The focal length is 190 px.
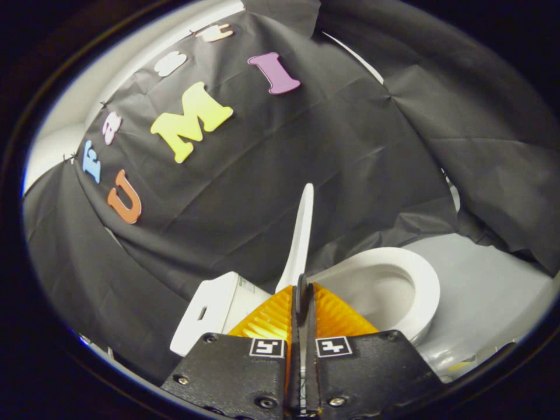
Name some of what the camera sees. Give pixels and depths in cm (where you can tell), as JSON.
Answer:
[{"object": "white seat ring", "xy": [421, 286]}, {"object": "white toilet lid", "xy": [301, 233]}, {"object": "open bowl", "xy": [386, 291]}, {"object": "grey floor", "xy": [491, 291]}, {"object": "white tank", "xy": [217, 309], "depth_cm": 41.6}]

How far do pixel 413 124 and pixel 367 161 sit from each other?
0.341 meters

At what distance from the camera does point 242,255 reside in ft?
3.694

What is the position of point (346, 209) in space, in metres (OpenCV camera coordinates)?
(0.371, -0.003, 1.005)

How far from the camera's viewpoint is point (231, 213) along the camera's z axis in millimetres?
995

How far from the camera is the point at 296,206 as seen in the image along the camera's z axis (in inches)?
39.08

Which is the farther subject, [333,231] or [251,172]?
[333,231]

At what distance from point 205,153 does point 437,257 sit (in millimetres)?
1259

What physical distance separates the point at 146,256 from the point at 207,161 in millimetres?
901

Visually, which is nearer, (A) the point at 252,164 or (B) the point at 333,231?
(A) the point at 252,164

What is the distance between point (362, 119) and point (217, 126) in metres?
0.699

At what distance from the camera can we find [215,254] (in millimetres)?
1117

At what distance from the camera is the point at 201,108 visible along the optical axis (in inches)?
28.77

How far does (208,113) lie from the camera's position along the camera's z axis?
2.446 feet

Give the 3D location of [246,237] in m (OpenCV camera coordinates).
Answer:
(-0.196, 0.178, 1.068)

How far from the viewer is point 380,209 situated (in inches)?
37.80

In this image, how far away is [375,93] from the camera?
24.42 inches
